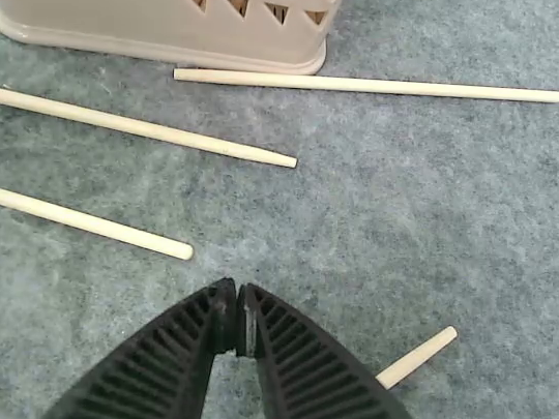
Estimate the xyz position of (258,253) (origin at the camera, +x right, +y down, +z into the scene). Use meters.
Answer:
(-0.008, 0.016, 0.171)

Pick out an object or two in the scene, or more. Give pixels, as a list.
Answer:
- basket (160, 10)

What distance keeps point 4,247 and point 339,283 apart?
11.9 cm

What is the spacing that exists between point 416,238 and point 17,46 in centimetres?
17.8

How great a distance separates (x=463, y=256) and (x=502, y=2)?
14.1 centimetres

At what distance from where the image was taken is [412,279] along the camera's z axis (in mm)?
179

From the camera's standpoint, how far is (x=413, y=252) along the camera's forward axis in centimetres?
18.3

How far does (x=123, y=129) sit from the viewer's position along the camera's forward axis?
18.2cm

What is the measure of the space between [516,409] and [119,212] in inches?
6.13

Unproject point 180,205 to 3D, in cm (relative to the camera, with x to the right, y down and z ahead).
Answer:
(-3.7, -0.2, 17.5)

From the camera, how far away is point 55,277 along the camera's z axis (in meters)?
0.160

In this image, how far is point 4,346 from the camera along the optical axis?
14.9cm

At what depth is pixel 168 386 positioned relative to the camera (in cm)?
8.9

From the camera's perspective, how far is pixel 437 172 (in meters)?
0.197

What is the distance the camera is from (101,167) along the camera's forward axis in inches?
6.95
